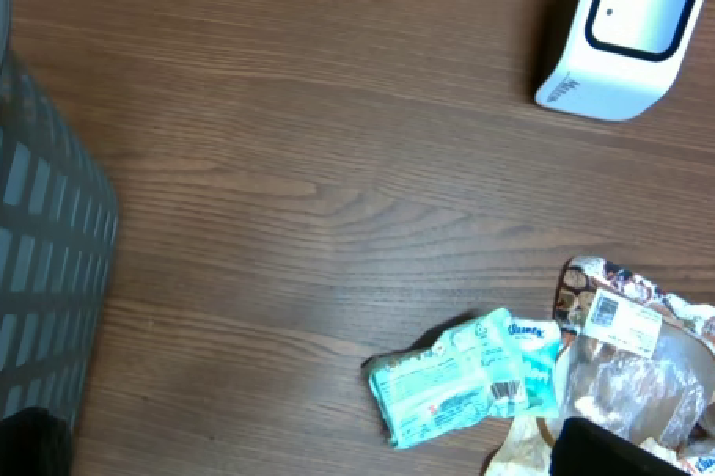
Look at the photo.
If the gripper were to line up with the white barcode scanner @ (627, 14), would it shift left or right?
right
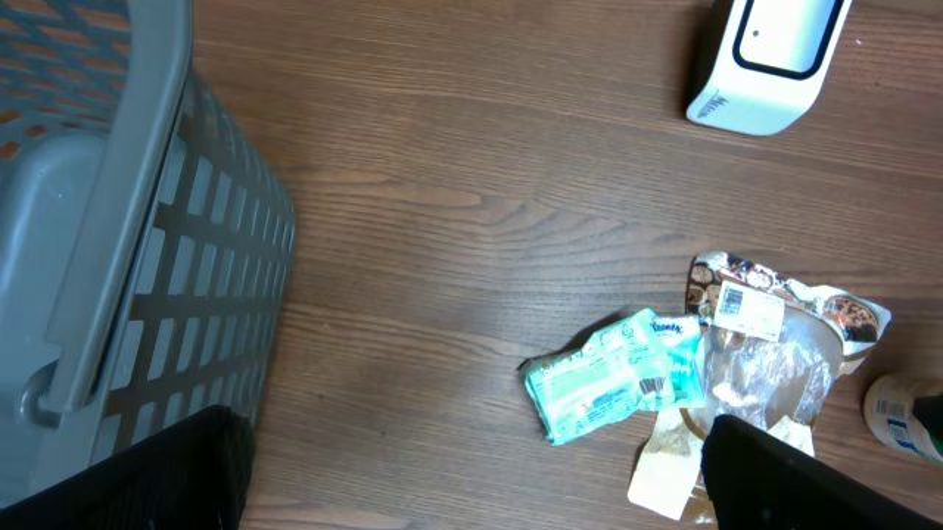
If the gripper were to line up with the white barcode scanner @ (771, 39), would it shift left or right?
right
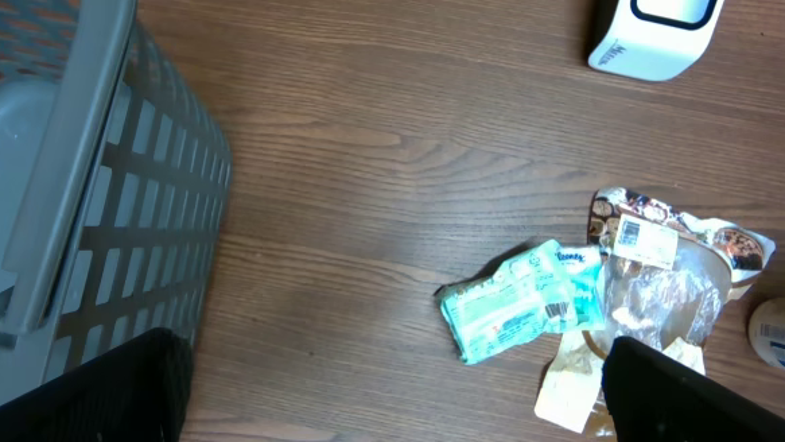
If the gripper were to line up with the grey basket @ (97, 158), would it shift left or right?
left
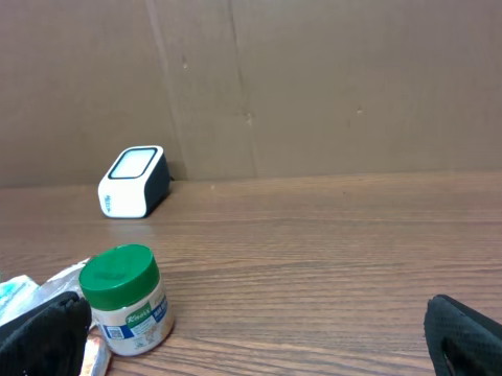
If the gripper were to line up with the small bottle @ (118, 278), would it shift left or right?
left
